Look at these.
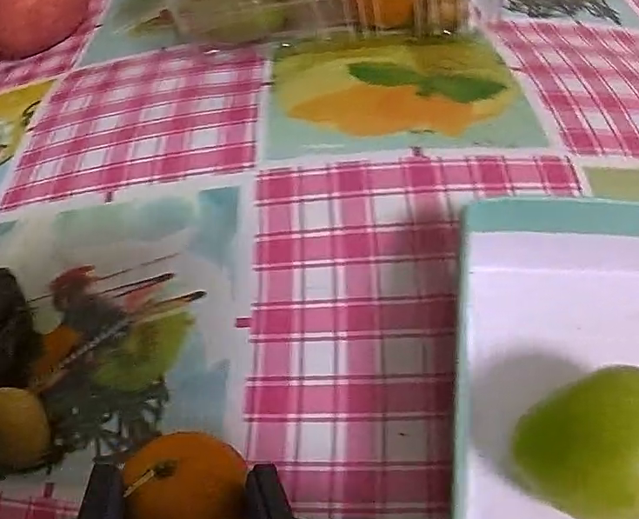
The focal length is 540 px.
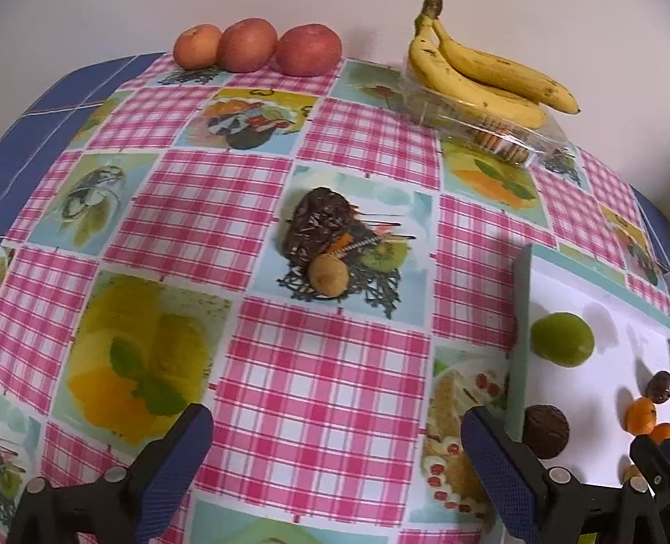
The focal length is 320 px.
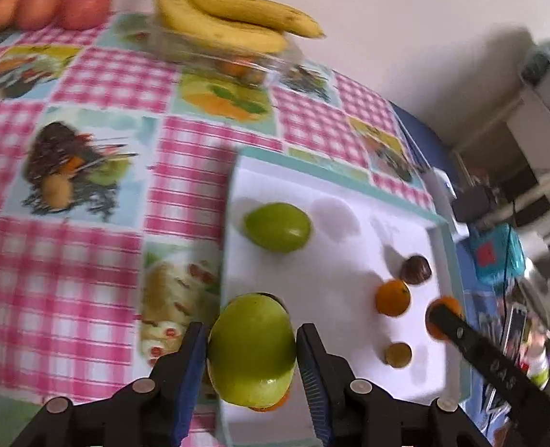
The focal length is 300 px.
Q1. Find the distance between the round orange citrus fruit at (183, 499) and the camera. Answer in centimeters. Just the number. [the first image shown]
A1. 10.5

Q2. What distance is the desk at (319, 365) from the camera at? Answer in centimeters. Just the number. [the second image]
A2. 18.1

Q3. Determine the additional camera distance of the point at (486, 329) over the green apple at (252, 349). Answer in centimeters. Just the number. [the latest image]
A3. 25.5

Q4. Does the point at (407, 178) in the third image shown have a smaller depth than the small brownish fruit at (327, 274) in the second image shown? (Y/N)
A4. N.

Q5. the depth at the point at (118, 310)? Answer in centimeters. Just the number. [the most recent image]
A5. 16.9

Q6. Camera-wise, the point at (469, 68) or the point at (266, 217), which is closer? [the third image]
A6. point at (266, 217)

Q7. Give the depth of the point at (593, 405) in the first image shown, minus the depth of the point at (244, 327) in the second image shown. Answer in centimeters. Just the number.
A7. -8.0

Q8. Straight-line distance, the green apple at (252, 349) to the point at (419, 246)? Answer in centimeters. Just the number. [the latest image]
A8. 31.0

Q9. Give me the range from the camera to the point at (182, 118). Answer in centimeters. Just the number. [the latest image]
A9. 26.0

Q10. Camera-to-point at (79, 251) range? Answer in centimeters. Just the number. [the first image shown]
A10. 19.3

